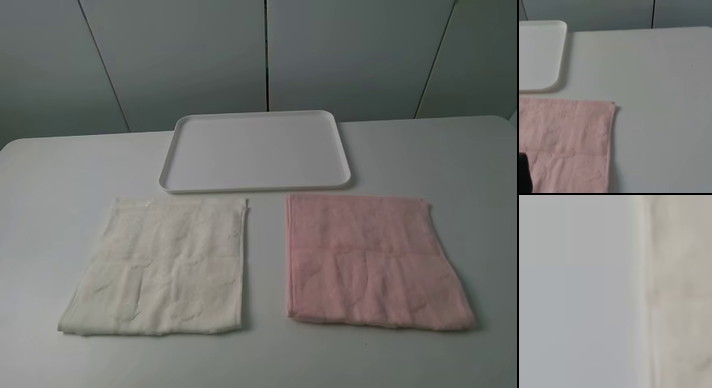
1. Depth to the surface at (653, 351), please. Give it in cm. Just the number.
40.0
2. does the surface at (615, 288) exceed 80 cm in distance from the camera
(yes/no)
no
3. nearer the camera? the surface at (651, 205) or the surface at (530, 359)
surface at (530, 359)
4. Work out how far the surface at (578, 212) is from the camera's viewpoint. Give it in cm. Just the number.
46.2
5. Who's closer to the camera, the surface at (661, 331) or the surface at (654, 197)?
surface at (661, 331)
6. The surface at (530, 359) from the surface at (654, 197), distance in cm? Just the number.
16.8
